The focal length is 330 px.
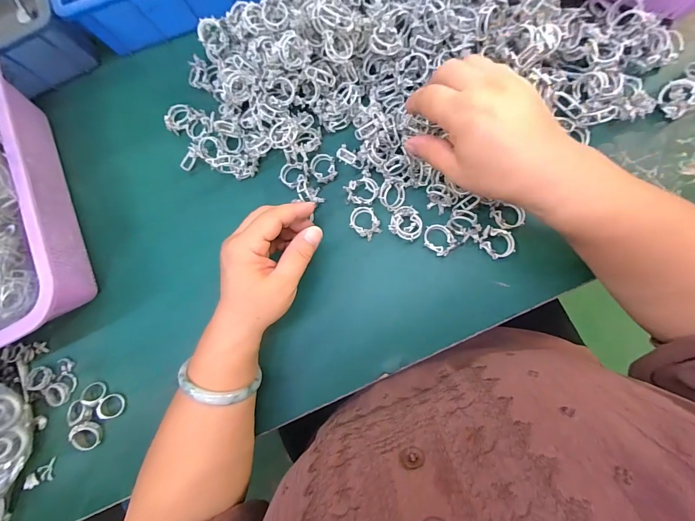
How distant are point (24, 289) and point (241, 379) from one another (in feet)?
0.742

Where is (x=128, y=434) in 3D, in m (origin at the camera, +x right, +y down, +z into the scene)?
(-0.228, 0.181, 0.339)

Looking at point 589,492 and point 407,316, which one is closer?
point 589,492

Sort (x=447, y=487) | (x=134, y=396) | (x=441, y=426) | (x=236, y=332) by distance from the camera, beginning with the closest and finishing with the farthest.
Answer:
(x=447, y=487) → (x=441, y=426) → (x=236, y=332) → (x=134, y=396)

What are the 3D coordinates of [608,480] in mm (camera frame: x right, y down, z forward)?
(120, 101, 149)

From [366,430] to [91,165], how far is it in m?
0.407

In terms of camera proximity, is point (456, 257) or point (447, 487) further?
point (456, 257)

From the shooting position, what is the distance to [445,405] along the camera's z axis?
21.7 cm

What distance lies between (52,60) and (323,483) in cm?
51.3

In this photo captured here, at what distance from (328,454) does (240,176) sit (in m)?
0.271

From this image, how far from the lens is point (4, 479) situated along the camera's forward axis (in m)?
0.317

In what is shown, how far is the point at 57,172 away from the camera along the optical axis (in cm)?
36.9

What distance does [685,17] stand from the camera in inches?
11.55

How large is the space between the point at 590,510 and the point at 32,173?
1.571ft

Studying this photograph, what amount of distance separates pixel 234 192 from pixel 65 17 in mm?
229

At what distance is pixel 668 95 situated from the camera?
0.947 feet

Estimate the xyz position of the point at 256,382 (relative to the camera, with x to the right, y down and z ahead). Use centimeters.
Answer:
(-8.1, 10.8, 29.0)

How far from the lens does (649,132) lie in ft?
0.972

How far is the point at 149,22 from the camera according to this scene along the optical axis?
0.357m

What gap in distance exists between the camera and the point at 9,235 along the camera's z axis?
0.299m

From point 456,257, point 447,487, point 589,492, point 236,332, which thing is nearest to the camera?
point 589,492

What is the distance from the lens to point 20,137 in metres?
0.315

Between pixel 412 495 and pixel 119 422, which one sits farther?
pixel 119 422
